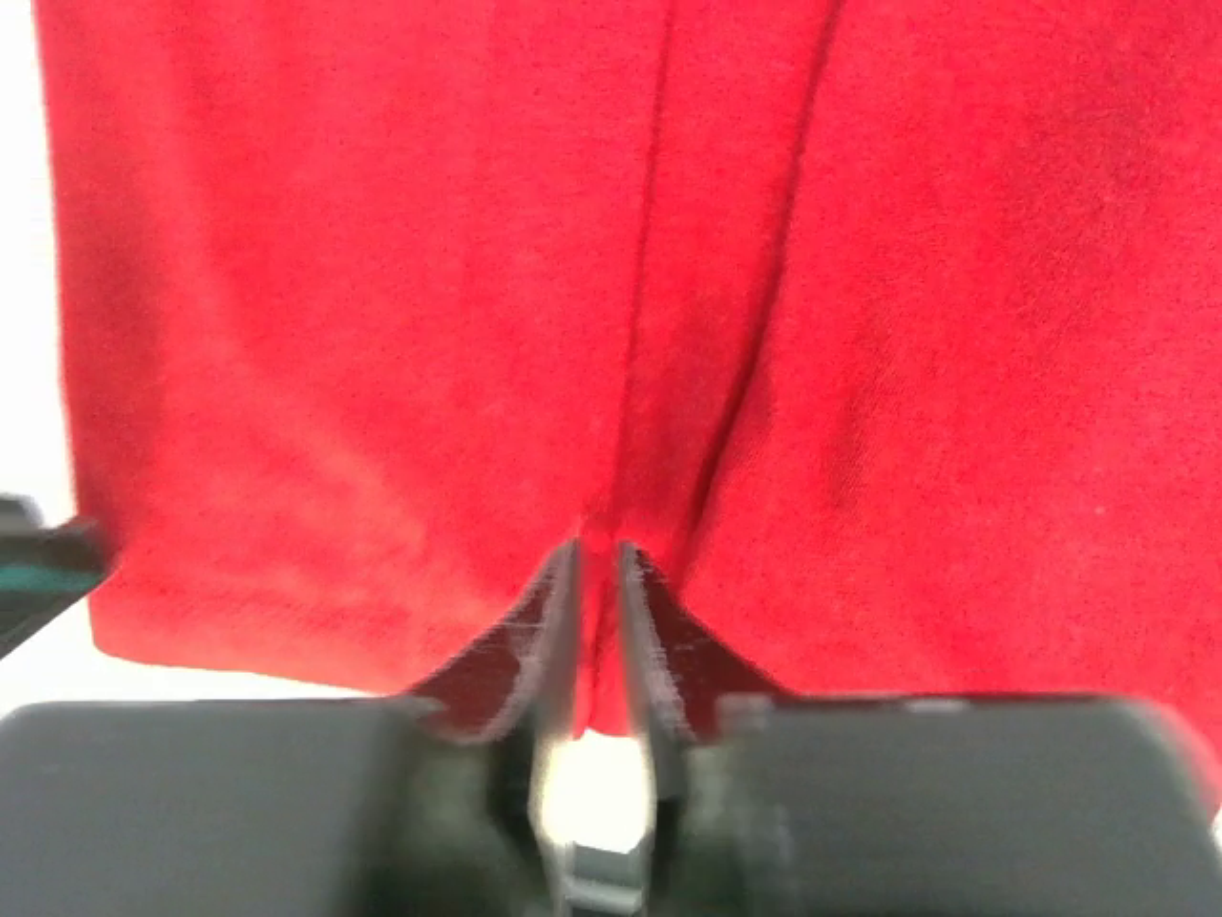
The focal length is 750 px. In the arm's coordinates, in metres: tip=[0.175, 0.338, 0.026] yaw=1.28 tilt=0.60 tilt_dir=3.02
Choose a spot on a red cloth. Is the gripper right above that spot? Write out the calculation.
Red cloth: at (821, 300)
Where the gripper would land: (602, 549)
Error right in the image ≈ 0.041 m
Error up in the image ≈ 0.052 m
Image right, in the arm's axes = (cos(yaw), sin(yaw)) = (cos(1.28), sin(1.28)) = (0.287, 0.958)
Image up, in the arm's axes = (-sin(yaw), cos(yaw)) = (-0.958, 0.287)
Move = error right * image right + error up * image up = 0.041 * (0.287, 0.958) + 0.052 * (-0.958, 0.287) = (-0.038, 0.054) m
Goal = tip + move = (0.175, 0.338) + (-0.038, 0.054) = (0.137, 0.392) m
Distance to move = sqrt((-0.038)^2 + 0.054^2) = 0.066 m
Lined up (within 0.02 m)? 0.066 >= 0.02, so no
